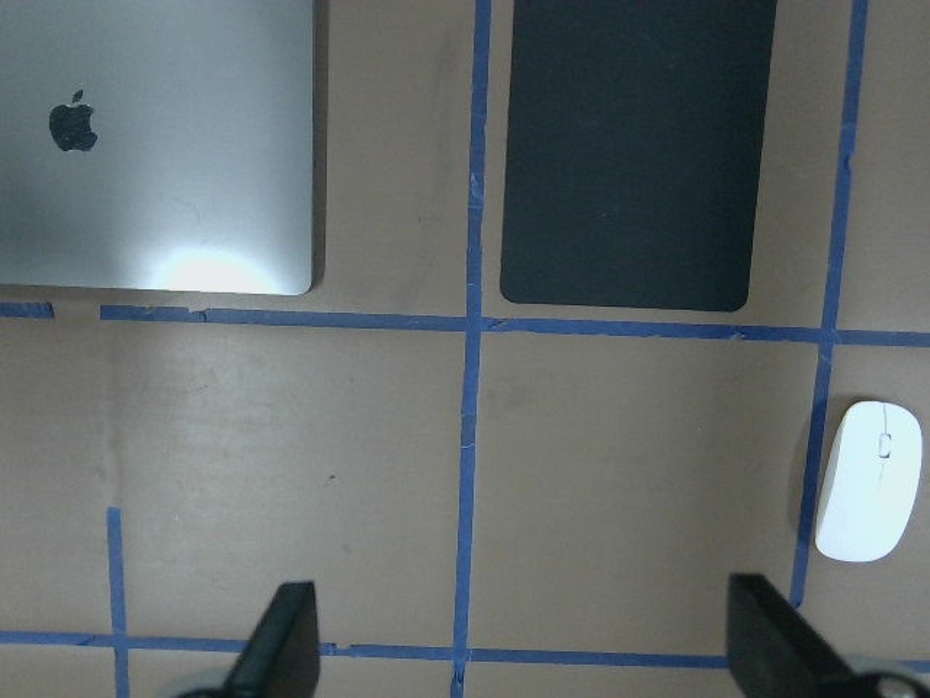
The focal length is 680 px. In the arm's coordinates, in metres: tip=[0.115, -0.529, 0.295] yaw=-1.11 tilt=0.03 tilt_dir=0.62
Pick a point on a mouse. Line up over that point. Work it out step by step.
Mouse: at (876, 454)
Where the gripper would land: (489, 398)
Offset right in the image ≈ 0.256 m
Offset up in the image ≈ -0.041 m
Image right, in the arm's axes = (cos(yaw), sin(yaw)) = (cos(-1.11), sin(-1.11)) = (0.445, -0.896)
Image up, in the arm's axes = (-sin(yaw), cos(yaw)) = (0.896, 0.445)
Move = offset right × image right + offset up × image up = 0.256 × (0.445, -0.896) + (-0.041) × (0.896, 0.445) = (0.077, -0.248) m
New position = tip + move = (0.115, -0.529) + (0.077, -0.248) = (0.192, -0.777) m
Distance to move = √(0.077² + (-0.248)²) = 0.260 m
Lined up already (within 0.02 m)? 0.260 ≥ 0.02, so no
